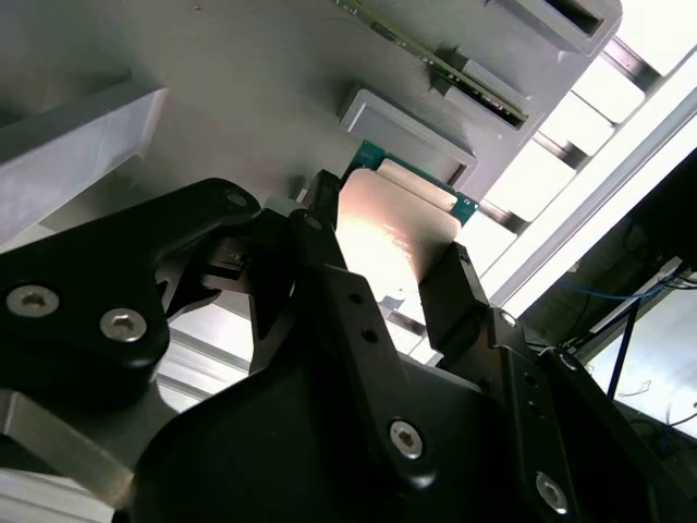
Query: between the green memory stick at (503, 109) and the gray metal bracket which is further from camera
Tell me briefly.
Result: The green memory stick sits farther back.
